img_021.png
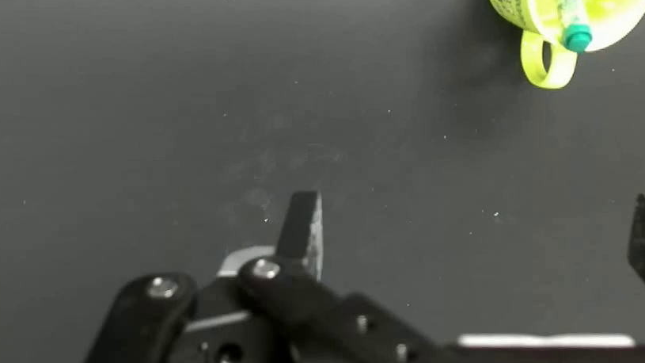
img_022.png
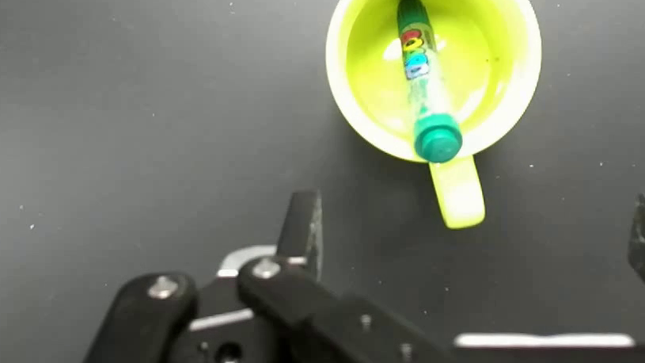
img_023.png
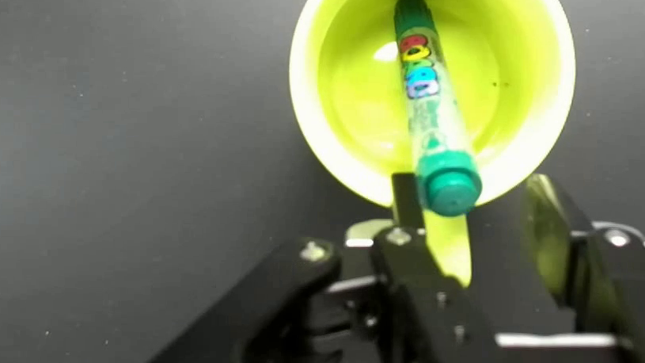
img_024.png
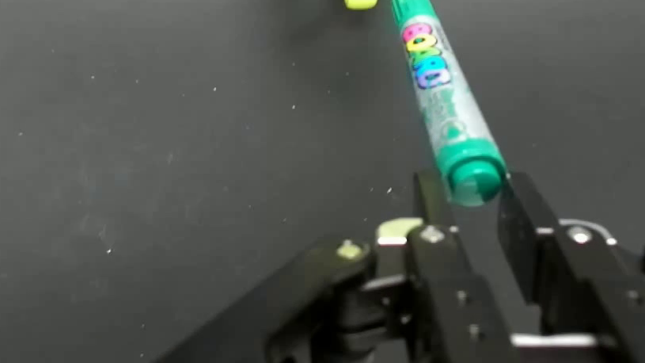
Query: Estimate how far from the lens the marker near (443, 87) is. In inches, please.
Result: 7.5 inches.
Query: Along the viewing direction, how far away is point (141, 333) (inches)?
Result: 18.5 inches.
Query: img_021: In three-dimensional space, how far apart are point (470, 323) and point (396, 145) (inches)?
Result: 8.4 inches.
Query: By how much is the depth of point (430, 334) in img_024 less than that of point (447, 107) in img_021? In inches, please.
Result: 15.7 inches.
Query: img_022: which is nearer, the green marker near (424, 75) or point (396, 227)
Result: The green marker near (424, 75).
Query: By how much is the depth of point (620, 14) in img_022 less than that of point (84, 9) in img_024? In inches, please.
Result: 3.6 inches.
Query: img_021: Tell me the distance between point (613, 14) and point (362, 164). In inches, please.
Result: 9.2 inches.
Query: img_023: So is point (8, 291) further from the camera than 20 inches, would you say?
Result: Nope.
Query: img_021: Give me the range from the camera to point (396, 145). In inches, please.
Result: 19.9 inches.
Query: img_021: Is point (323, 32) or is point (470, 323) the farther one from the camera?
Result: Point (470, 323).
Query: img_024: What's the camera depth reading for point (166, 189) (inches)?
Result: 17.2 inches.
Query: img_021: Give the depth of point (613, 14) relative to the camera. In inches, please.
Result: 15.3 inches.
